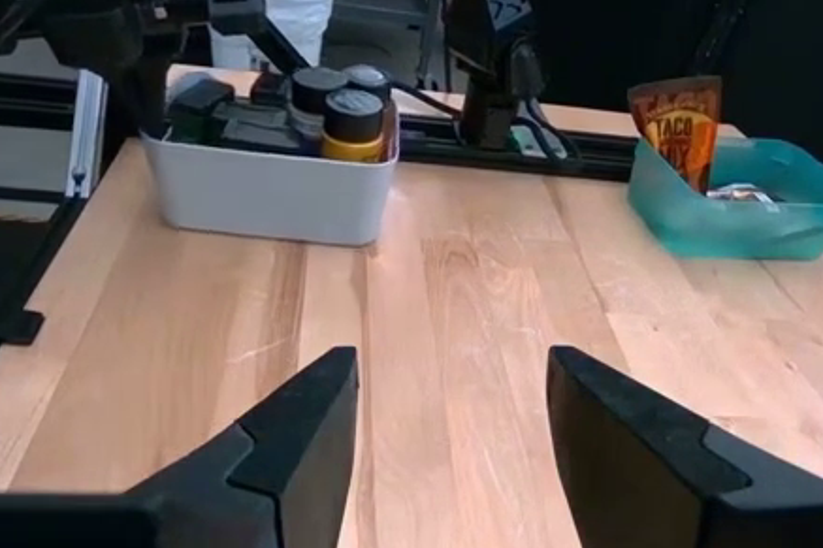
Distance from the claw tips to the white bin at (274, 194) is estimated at 36.2cm.
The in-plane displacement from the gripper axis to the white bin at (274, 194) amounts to 10.0cm to the left and 5.5cm down.
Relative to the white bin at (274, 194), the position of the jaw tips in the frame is lower.
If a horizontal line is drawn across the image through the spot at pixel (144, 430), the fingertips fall above it.
